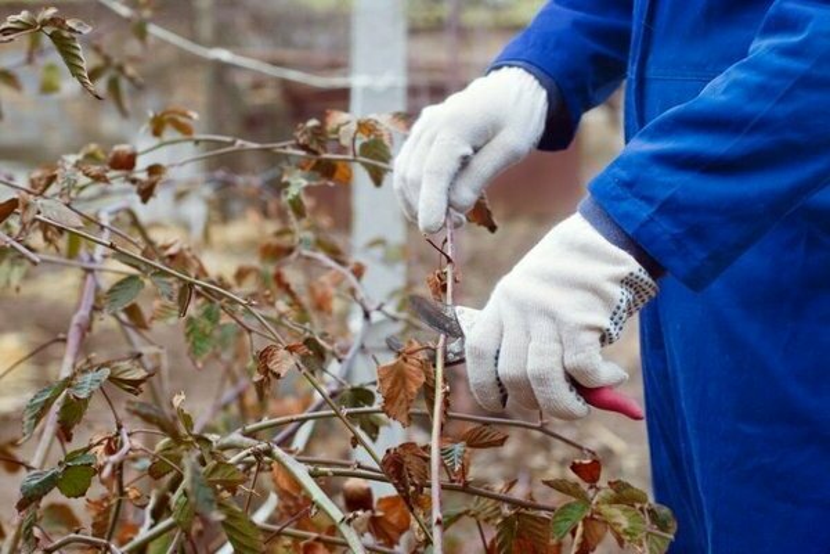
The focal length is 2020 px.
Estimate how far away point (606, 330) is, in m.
1.539
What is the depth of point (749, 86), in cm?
151.0
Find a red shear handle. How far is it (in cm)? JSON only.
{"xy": [612, 400], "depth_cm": 154.9}
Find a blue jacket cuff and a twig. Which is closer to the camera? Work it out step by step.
Blue jacket cuff: pixel (617, 236), depth ≈ 153.9 cm
Twig: pixel (417, 412), depth ≈ 173.9 cm
Comparison: 153.9 < 173.9
Closer to the camera: blue jacket cuff
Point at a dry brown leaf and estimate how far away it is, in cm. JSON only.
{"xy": [400, 385], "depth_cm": 153.7}
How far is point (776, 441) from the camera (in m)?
1.659
